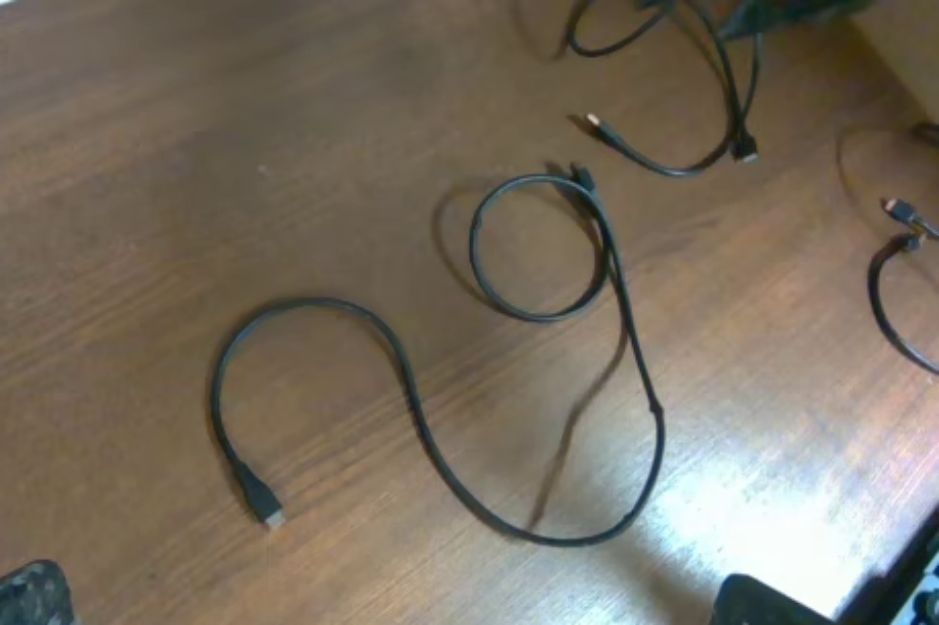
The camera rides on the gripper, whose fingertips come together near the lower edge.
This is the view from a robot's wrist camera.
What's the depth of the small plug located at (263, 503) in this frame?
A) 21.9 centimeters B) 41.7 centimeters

B) 41.7 centimeters

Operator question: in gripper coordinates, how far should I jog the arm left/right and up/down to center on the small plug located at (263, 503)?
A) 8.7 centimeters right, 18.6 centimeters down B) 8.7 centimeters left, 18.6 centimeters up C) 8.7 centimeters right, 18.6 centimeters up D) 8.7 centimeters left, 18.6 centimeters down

D) 8.7 centimeters left, 18.6 centimeters down

